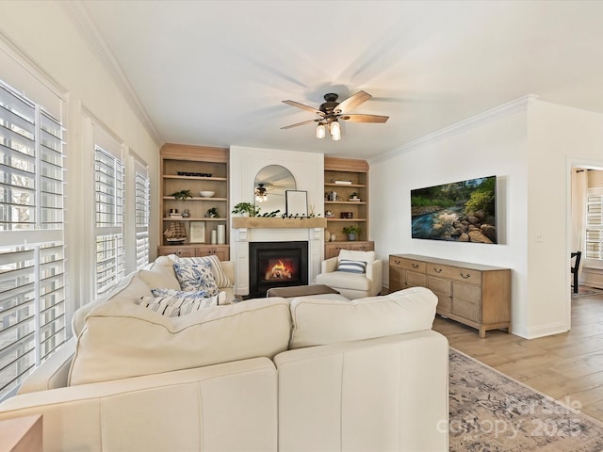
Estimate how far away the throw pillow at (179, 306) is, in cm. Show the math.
Edges: (139, 303), (219, 303)
Actual size ≈ 39.7 cm
Size in the image = 219 - 139 = 80 px
Focal length ≈ 300 px
Distance = focal length · actual size / size in the image = 300 · 39.7 / 80 = 148.9 cm
